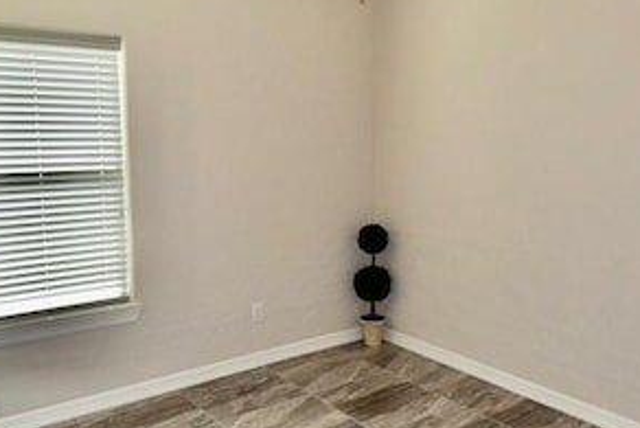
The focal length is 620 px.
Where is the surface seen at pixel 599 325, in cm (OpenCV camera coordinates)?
(146, 58, 326)

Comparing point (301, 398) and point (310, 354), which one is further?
point (310, 354)

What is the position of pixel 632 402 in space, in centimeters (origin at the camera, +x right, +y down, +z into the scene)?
(158, 95, 315)

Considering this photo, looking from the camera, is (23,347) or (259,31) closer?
(23,347)

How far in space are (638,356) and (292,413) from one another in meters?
1.82

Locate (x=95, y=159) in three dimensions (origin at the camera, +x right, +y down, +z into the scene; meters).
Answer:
(-1.19, -0.29, 3.26)

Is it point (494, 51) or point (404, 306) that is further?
point (404, 306)

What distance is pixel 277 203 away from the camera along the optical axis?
4.00 meters

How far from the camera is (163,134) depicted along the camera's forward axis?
11.4ft

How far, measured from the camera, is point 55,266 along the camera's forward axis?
321cm

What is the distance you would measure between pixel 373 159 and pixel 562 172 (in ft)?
4.74

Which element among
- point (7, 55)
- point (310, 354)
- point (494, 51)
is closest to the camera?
point (7, 55)

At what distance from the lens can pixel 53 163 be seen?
314 centimetres

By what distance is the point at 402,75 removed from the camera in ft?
13.7

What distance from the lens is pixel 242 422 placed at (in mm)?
3327

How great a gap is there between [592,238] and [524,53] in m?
1.08

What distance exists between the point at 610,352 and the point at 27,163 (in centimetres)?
311

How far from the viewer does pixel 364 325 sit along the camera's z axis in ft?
14.5

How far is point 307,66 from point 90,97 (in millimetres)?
1419

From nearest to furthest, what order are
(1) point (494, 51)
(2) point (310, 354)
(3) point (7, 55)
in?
1. (3) point (7, 55)
2. (1) point (494, 51)
3. (2) point (310, 354)

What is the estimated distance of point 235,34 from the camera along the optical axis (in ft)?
12.1

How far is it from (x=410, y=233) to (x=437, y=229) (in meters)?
0.24

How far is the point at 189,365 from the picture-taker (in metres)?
3.76
